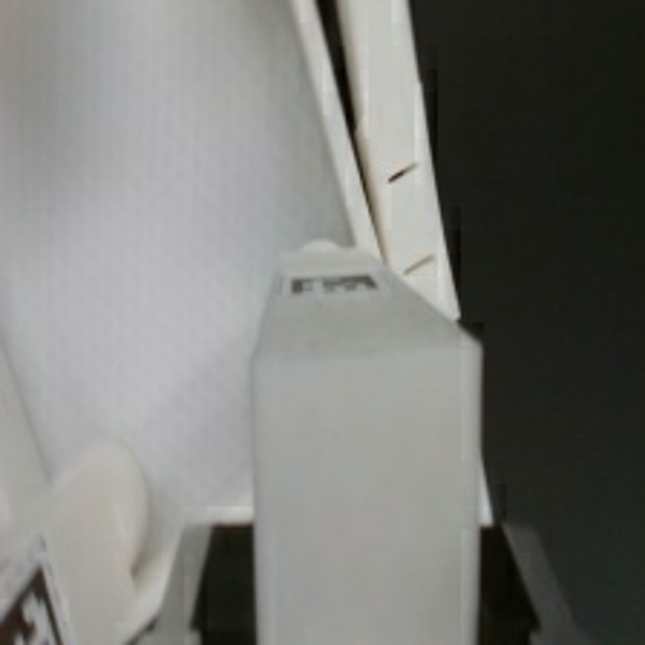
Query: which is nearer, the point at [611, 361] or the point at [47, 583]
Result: the point at [47, 583]
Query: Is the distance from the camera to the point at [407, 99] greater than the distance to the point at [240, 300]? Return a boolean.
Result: false
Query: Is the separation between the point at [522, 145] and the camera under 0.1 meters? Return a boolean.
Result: false
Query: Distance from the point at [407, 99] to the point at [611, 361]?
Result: 0.118 meters
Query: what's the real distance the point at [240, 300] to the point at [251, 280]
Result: 0.007 meters
